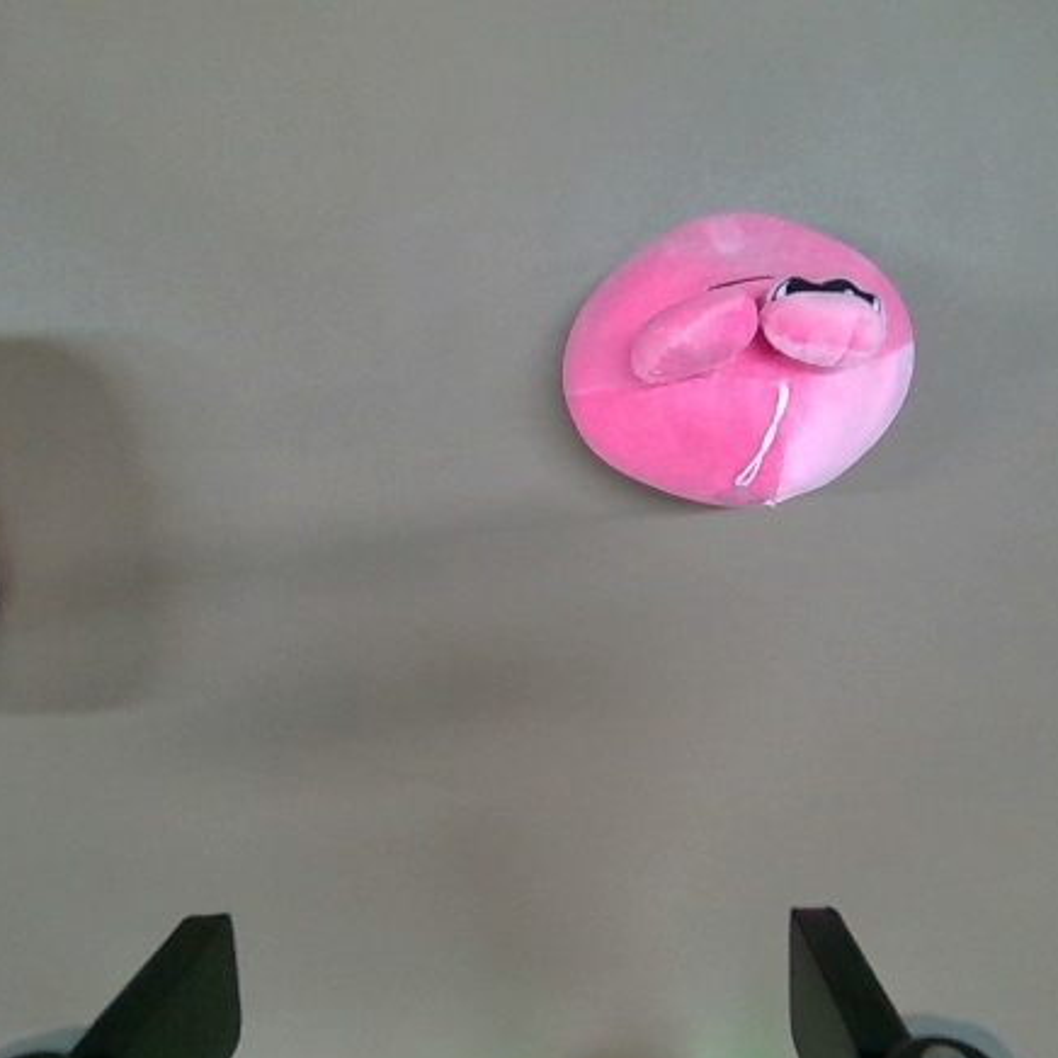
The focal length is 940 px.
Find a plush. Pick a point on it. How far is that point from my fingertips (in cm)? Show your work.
Where the fingertips would meet: pixel (514, 928), depth ≈ 16.4 cm
Plush: pixel (741, 362), depth ≈ 44.3 cm
Forward = object depth - fingertip depth = 44.3 - 16.4 = 27.9 cm
Right of the fingertips ≈ 8.9 cm
Down from the fingertips ≈ -16.5 cm
Total distance = sqrt(forward^2 + right^2 + down^2) = sqrt(27.9^2 + 8.9^2 + (-16.5)^2) = 33.6 cm
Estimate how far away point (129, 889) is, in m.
0.69
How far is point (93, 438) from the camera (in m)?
0.62
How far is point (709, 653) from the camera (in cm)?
63.3
